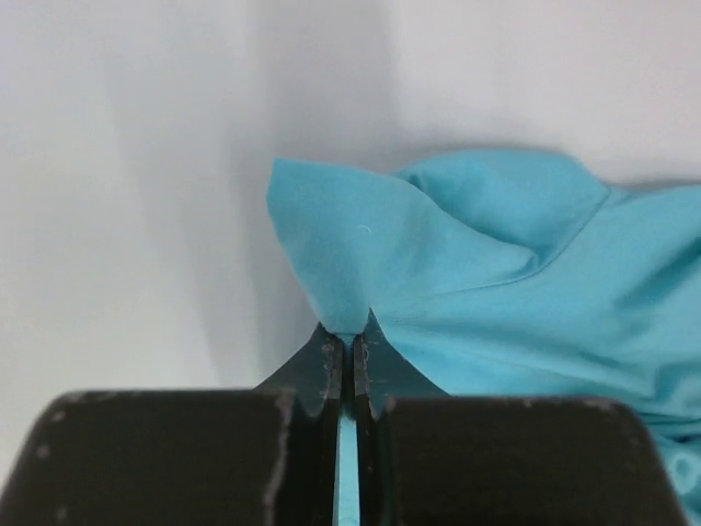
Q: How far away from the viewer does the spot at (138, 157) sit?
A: 199 mm
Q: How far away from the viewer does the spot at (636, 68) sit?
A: 195 mm
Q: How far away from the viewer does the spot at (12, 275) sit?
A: 210 mm
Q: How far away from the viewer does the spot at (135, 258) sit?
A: 208 mm
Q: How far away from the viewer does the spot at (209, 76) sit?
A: 193 mm
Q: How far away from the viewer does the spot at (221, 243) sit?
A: 207 mm
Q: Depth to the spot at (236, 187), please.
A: 202 mm
